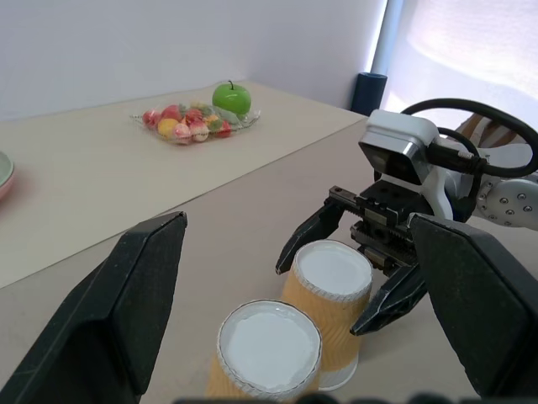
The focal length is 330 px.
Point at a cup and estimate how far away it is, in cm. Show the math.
Position in the image: (267, 358)
Edges: (217, 347), (320, 355)
Size in the image = √((320 − 217)² + (355 − 347)²) = 103 px
True size ≈ 5.0 cm
Depth = focal length × true size ÷ size in the image = 330 × 5.0 ÷ 103 = 16.0 cm
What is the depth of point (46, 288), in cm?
28.0
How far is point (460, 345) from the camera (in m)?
0.07
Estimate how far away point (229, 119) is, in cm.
58.6
